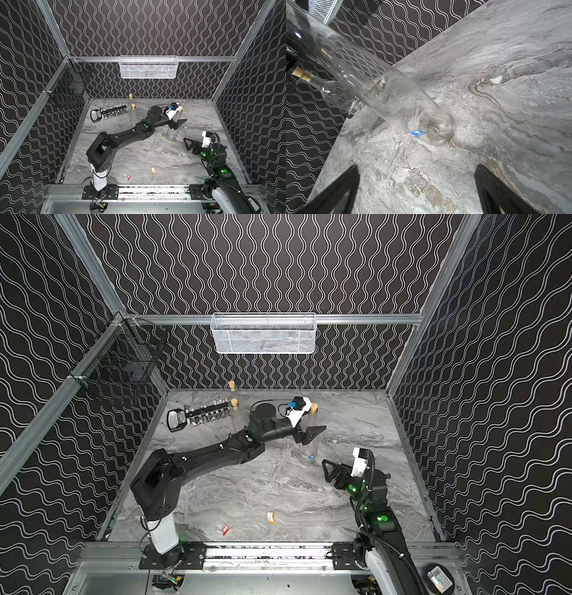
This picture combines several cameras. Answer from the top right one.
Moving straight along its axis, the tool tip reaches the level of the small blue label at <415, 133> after 10 cm.
